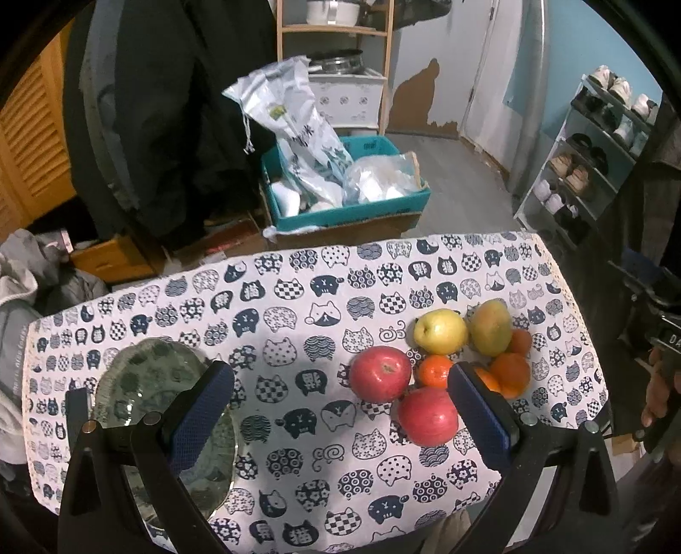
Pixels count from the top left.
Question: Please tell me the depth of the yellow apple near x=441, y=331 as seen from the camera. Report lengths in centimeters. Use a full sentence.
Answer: Looking through the camera, the yellow apple near x=441, y=331 is about 29.7 cm away.

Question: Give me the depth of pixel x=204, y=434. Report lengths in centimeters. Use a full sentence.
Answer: The camera sees pixel x=204, y=434 at a depth of 7.6 cm.

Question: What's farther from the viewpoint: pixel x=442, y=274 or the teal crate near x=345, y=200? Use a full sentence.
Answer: Depth comparison of pixel x=442, y=274 and the teal crate near x=345, y=200: the farther is the teal crate near x=345, y=200.

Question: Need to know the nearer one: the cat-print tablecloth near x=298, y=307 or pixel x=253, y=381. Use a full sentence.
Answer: Between the cat-print tablecloth near x=298, y=307 and pixel x=253, y=381, the lens is nearest to pixel x=253, y=381.

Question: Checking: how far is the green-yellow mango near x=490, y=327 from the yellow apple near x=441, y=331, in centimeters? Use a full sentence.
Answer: From the green-yellow mango near x=490, y=327 to the yellow apple near x=441, y=331 it is 8.4 cm.

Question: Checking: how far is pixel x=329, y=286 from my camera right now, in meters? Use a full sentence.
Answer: The camera is separated from pixel x=329, y=286 by 0.373 m.

